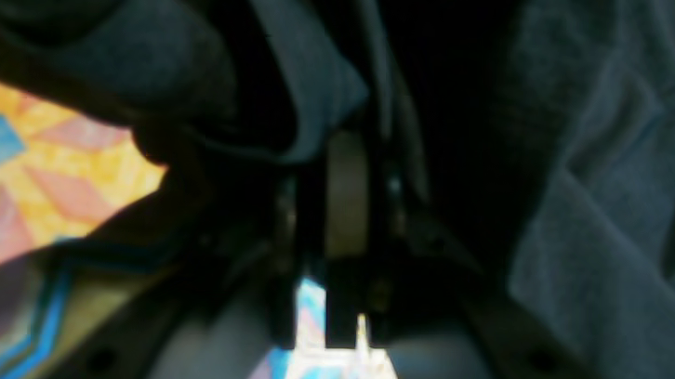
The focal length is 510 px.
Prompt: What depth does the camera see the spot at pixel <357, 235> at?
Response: 3.9 inches.

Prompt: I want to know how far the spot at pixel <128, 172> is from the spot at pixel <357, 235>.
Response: 1.8 inches.

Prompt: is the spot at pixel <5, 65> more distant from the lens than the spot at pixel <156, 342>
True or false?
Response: True.

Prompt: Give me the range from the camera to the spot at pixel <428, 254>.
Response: 3.3 inches.

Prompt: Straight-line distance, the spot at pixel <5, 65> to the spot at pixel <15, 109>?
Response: 0.3 inches.

